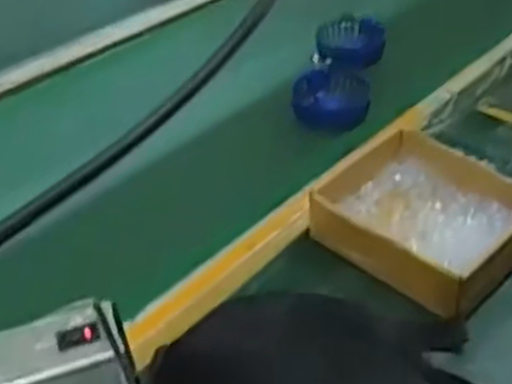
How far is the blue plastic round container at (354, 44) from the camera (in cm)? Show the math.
Opposite edges: (315, 40), (385, 40)
Physical size ~ 8.8 cm
Size in the image = 385 - 315 = 70 px
Focal length ~ 790 px
Depth = focal length * physical size / size in the image = 790 * 8.8 / 70 = 99.3 cm
